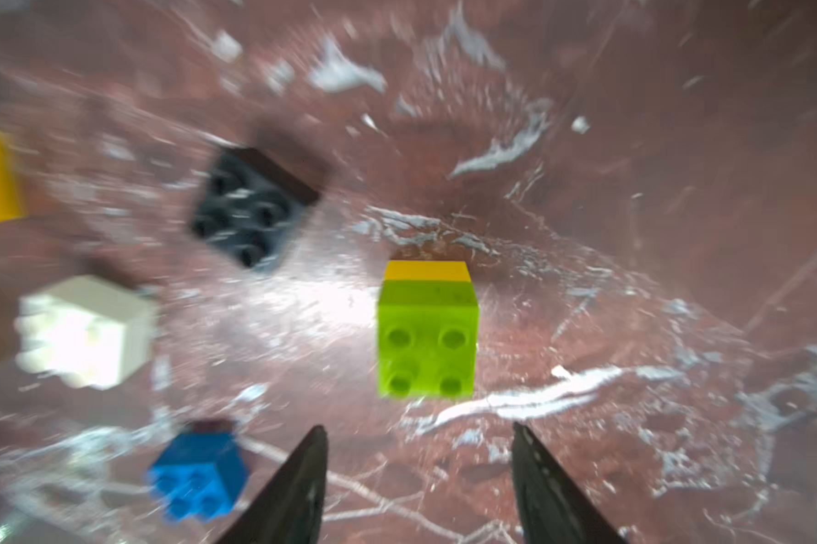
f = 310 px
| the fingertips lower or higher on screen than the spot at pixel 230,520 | higher |
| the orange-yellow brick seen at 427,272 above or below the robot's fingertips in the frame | above |
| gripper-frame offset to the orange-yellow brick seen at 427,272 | 0.2 cm right / 3.3 cm up / 4.2 cm forward |
